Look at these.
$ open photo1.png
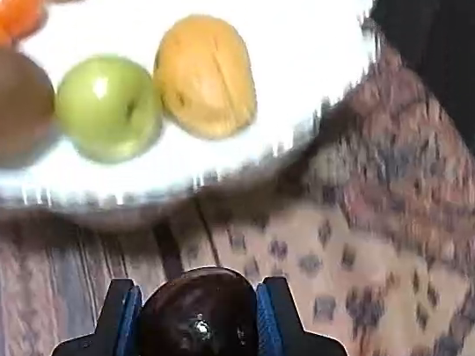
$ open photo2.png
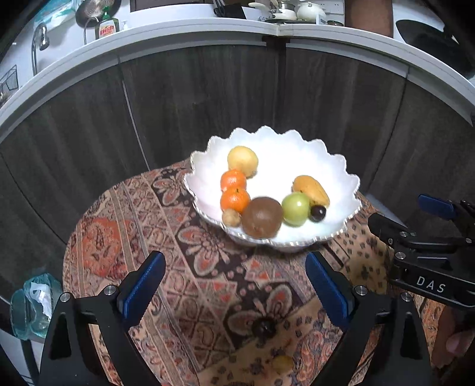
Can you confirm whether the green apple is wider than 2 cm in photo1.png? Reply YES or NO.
YES
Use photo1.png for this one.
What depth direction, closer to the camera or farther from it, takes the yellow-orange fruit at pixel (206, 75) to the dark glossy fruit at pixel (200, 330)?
closer
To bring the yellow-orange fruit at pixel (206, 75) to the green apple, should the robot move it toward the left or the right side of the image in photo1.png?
left
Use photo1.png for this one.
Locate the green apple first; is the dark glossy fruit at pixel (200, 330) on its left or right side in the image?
right
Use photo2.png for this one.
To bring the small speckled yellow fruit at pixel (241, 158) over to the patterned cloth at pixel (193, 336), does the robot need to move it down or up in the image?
down
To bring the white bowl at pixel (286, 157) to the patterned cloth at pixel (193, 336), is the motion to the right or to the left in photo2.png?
left
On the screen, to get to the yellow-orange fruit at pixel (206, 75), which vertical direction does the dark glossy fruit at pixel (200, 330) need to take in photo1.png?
up
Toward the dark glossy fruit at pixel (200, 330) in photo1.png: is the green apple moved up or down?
down
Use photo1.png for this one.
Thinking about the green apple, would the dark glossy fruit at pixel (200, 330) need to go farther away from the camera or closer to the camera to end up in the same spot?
farther
